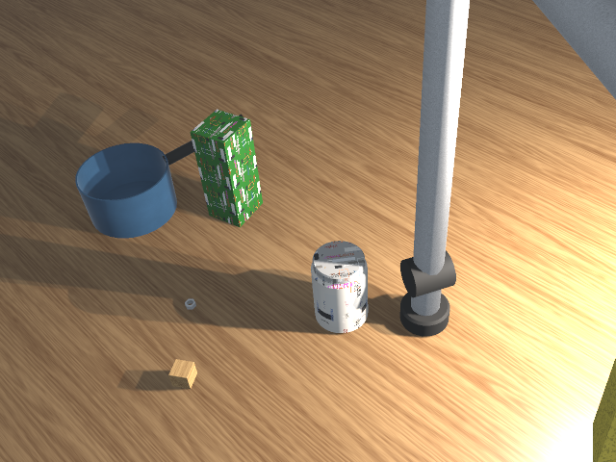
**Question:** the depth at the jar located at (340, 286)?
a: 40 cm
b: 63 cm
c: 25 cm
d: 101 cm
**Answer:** d

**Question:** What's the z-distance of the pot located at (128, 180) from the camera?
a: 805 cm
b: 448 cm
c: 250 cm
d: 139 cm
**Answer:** d

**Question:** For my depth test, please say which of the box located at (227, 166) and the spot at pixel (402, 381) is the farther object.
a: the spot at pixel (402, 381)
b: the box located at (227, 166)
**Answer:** b

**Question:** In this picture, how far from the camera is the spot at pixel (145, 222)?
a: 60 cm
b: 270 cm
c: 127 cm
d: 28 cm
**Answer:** c

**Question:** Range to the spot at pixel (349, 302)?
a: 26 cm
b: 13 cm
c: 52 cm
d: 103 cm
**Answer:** d

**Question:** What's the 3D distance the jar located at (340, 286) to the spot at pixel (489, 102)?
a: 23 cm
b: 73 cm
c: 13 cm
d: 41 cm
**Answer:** b

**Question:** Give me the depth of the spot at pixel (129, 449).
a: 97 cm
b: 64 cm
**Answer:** a

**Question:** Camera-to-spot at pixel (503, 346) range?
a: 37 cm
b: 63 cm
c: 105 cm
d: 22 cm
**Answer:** c

